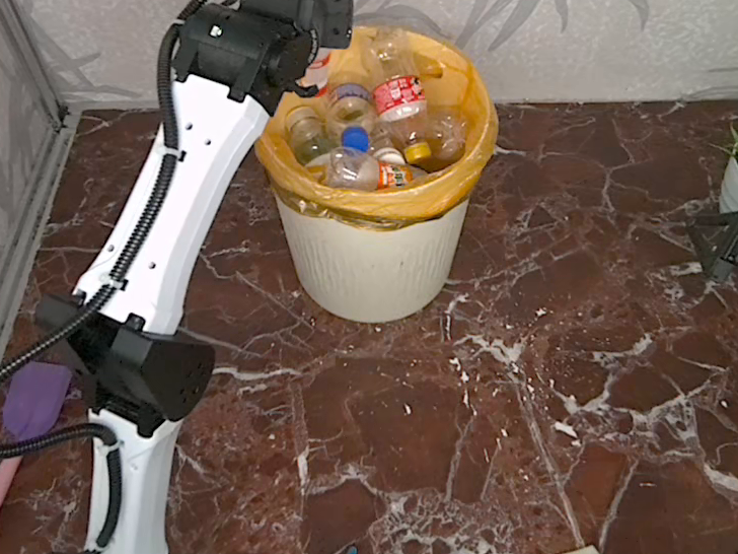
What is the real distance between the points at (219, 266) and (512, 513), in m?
0.491
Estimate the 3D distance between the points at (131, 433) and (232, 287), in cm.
45.3
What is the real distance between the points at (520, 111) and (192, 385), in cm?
80.9
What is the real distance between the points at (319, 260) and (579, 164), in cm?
48.7
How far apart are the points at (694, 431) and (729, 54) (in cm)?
61.4
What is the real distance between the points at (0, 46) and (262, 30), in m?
0.755
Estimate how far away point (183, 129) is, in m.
0.529
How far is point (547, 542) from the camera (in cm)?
81.2
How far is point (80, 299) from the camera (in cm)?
51.3
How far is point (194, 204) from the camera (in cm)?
52.3
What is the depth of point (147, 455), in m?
0.576
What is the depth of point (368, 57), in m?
0.901
